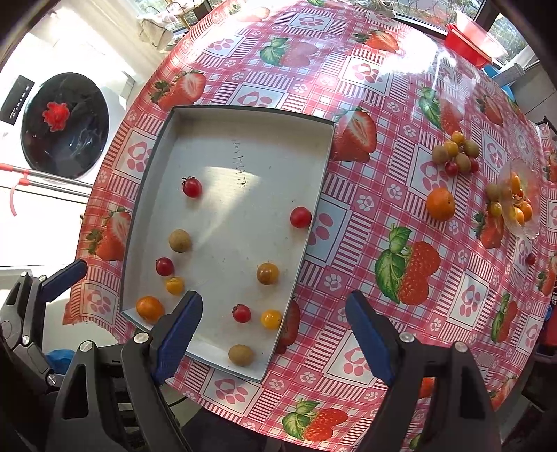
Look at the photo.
Along the camera's viewing axis, the mandarin at [440, 204] is 178 mm out.
From the viewpoint of this photo, the spot at pixel [231, 250] is 235 mm away.
The scene depth at the spot at pixel [365, 273] is 218 mm.
The picture puts the spot at pixel [221, 315] at a depth of 236 mm.
Relative to the camera, the spot at pixel [371, 394] sits at a depth of 206 mm.
In this image, the depth of the spot at pixel [199, 240] is roughly 241 mm.
